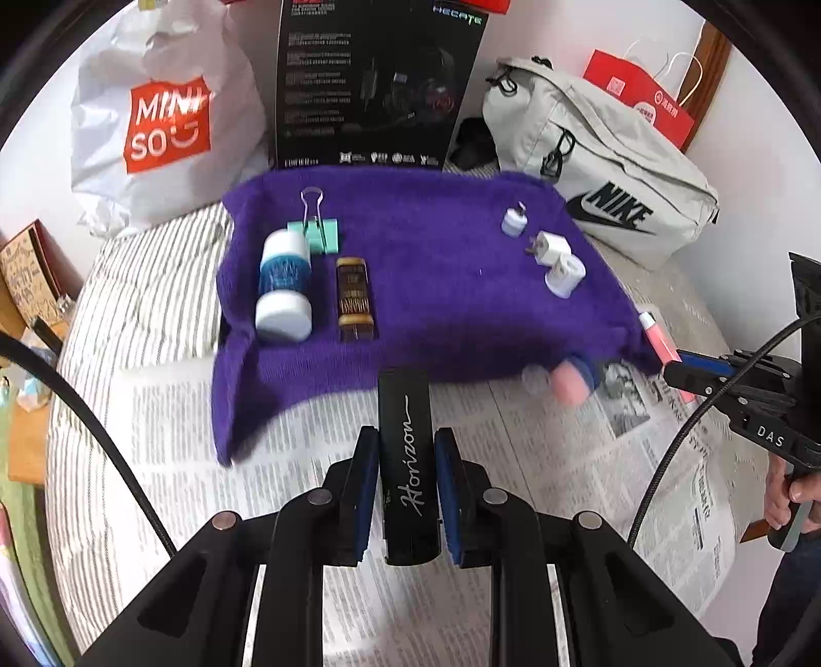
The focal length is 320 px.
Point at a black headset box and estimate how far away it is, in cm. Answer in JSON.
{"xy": [379, 87], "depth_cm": 24.2}
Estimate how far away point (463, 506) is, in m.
0.08
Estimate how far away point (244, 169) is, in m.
0.27
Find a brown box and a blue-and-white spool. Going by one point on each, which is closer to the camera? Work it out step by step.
Brown box: pixel (354, 299), depth ≈ 21.0 cm
Blue-and-white spool: pixel (284, 279), depth ≈ 17.9 cm
Compare the depths: 17.9 < 21.0
Closer to the camera: blue-and-white spool
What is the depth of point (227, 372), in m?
0.14
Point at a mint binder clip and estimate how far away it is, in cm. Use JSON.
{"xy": [316, 233], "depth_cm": 23.3}
